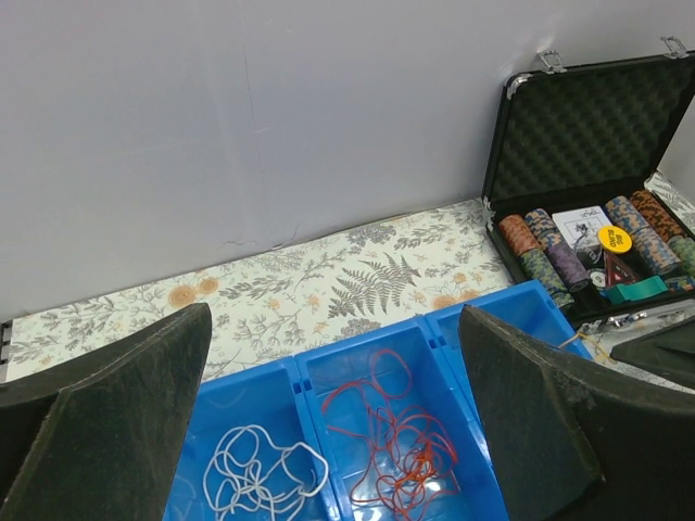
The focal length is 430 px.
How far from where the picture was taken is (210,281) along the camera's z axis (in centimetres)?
64.2

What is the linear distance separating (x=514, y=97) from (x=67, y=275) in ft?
2.11

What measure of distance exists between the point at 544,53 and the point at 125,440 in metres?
0.64

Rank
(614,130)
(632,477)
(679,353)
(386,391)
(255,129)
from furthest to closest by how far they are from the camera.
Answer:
(614,130)
(386,391)
(255,129)
(679,353)
(632,477)

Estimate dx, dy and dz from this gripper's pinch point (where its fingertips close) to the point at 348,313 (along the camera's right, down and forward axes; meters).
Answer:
(0.014, 0.052, 0.461)

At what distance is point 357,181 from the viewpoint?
0.62 metres

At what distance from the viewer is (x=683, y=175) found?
795mm

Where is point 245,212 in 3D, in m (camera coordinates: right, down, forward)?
(-0.129, -0.072, 0.590)

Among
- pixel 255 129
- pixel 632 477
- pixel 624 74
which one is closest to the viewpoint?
pixel 632 477

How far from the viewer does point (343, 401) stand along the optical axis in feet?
1.74

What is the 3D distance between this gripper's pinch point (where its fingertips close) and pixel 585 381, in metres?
0.08

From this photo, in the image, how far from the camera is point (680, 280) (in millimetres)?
602

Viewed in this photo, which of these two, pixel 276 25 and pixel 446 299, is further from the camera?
pixel 446 299

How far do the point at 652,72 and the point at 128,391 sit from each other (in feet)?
2.42

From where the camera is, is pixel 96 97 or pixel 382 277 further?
pixel 382 277

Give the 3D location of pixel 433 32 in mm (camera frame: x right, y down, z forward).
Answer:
(106, -260, 473)

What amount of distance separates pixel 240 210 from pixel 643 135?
62.6cm

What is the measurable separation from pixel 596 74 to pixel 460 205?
0.27 m

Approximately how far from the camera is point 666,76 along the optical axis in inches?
23.11

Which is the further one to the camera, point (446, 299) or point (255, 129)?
point (446, 299)

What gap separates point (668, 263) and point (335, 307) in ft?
1.59

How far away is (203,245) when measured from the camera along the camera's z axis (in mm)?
616

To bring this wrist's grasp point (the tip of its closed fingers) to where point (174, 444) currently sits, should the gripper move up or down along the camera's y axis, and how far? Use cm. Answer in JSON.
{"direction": "down", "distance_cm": 3.2}

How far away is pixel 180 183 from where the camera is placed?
0.52 meters

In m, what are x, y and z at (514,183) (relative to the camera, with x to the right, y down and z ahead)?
(0.274, -0.126, 0.664)

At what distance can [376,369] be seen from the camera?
0.52m

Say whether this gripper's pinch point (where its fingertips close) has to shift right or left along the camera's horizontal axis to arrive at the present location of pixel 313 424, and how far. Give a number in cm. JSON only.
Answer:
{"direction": "left", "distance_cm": 2.3}
